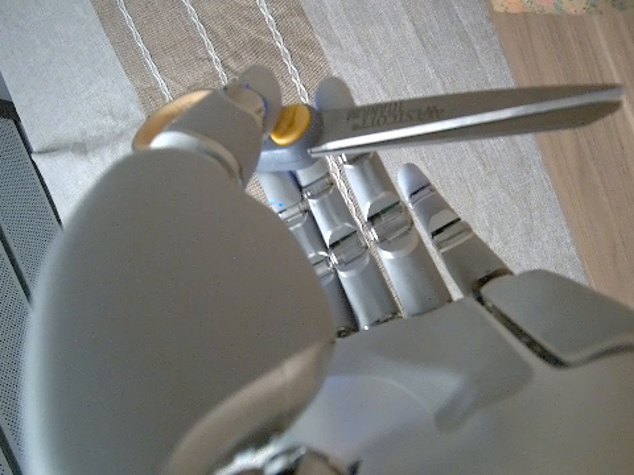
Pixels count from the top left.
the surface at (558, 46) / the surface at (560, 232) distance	22.7 centimetres
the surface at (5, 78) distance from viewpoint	64.8 centimetres
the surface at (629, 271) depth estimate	29.3 centimetres
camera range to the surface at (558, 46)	28.4 centimetres
